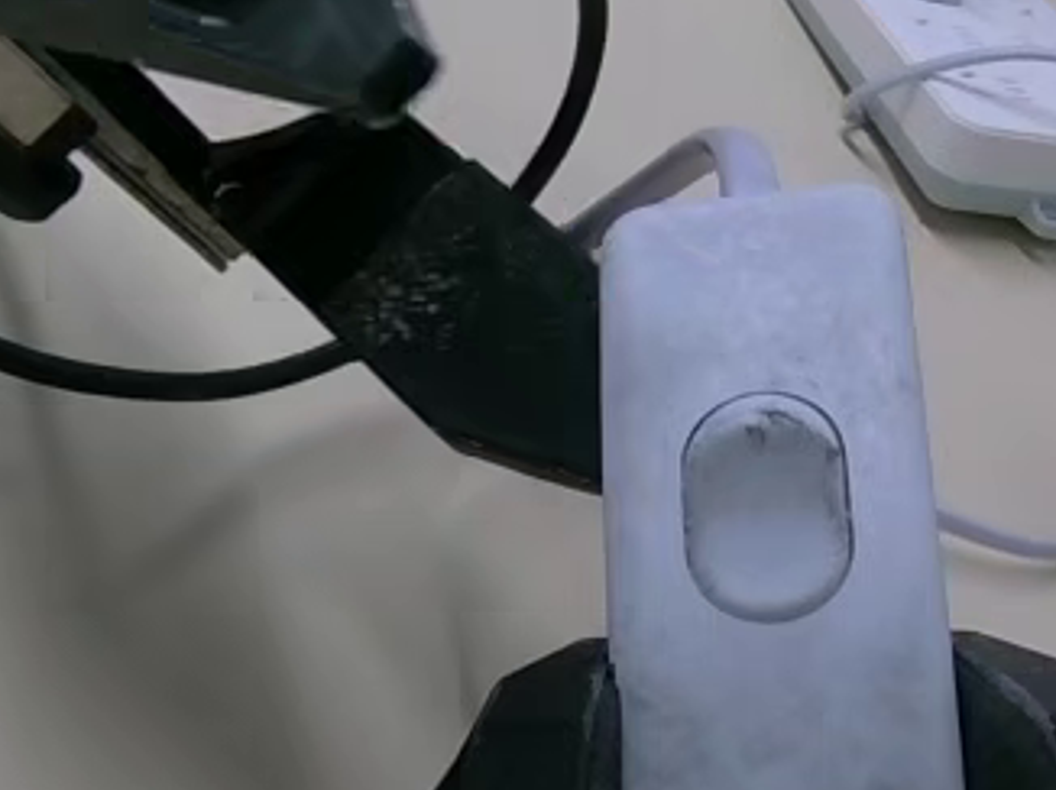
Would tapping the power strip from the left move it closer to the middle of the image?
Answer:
no
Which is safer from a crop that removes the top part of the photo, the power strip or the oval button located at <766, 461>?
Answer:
the oval button
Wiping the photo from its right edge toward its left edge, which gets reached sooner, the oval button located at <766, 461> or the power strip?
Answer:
the power strip
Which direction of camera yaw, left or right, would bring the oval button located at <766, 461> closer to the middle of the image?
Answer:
right
